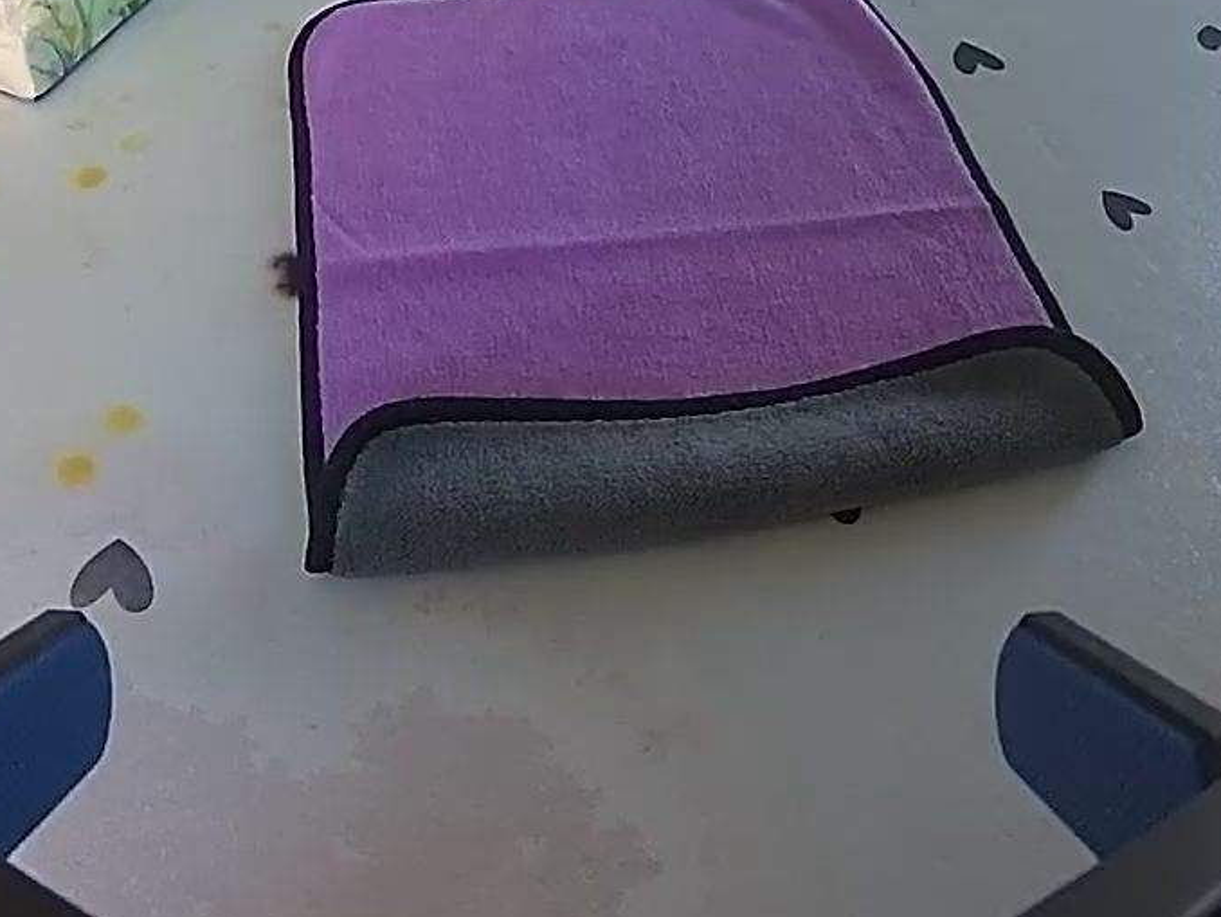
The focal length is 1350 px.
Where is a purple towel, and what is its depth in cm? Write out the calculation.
Pixel: (661, 253)
Opposite edges: (304, 295), (1000, 209)
Span in the image = sqrt((1000 - 304)^2 + (295 - 209)^2) = 701 px
Actual span: about 29.1 cm
Depth = focal length * actual span / span in the image = 1350 * 29.1 / 701 = 56.0 cm
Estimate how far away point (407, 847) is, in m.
0.364
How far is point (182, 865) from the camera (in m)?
0.355
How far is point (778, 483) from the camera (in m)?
0.443
